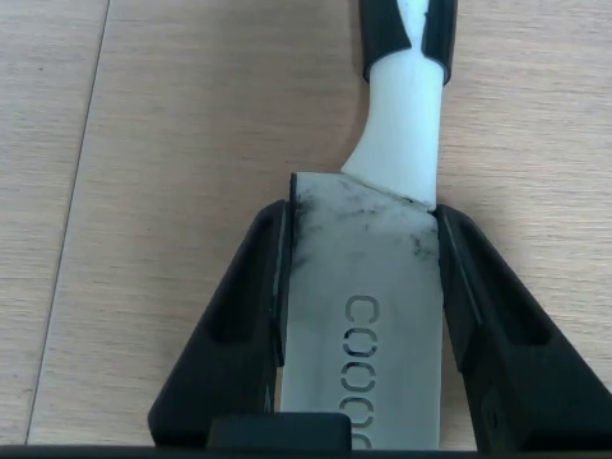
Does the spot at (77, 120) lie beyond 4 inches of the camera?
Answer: yes
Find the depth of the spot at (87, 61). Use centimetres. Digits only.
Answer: 17
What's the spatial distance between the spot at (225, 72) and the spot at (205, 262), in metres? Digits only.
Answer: 0.08
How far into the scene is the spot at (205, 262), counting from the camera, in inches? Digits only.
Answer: 6
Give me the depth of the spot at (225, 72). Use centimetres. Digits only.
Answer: 16
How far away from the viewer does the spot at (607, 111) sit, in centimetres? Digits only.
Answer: 16
